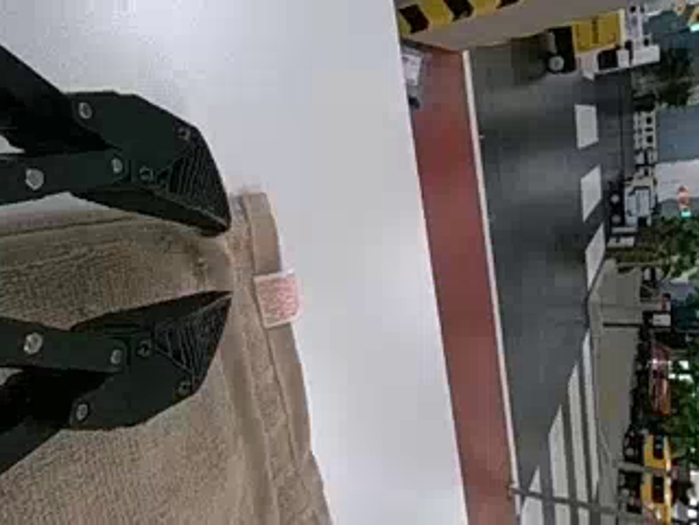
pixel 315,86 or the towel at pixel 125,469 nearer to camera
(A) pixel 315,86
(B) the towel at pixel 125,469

(B)

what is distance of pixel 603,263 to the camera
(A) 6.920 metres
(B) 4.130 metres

(A)

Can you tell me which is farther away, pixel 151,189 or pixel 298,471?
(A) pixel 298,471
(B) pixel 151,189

(A)

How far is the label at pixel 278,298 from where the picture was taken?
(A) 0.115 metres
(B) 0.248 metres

(B)

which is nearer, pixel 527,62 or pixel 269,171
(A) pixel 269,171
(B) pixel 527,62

(A)

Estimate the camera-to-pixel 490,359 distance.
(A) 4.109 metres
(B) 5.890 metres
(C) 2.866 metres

(C)

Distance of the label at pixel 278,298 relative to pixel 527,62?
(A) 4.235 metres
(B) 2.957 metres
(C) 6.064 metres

(A)

